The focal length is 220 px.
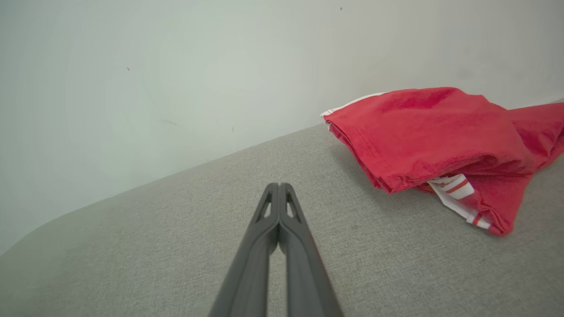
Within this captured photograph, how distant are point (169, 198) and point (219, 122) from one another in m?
0.308

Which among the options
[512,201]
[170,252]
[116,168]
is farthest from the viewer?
[116,168]

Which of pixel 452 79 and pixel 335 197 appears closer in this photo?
pixel 335 197

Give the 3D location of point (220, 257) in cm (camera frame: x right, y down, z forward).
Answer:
(-6.2, 10.3, 22.3)

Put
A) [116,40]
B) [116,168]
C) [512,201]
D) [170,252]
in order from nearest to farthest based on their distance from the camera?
[512,201]
[170,252]
[116,40]
[116,168]

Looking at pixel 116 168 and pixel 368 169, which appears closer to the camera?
pixel 368 169

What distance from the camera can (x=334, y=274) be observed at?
0.585 feet

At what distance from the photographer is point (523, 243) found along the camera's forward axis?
0.506 feet

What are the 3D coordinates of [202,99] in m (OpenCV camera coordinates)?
(-0.213, -0.160, 0.591)

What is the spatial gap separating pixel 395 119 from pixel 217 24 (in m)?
0.485

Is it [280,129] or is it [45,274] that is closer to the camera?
[45,274]

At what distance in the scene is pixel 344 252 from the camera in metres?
0.191

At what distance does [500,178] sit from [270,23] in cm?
53.0

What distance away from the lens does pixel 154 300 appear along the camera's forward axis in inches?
8.24

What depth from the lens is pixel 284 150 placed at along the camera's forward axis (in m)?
0.373

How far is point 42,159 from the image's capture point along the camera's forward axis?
0.641 meters

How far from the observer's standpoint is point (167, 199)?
1.211ft

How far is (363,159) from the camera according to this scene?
8.16 inches

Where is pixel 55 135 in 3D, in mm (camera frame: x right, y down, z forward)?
(-657, -66, 608)

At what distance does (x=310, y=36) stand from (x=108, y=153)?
667 mm

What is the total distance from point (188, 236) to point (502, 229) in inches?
11.92

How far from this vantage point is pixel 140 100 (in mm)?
580

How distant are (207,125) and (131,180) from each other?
1.045 feet
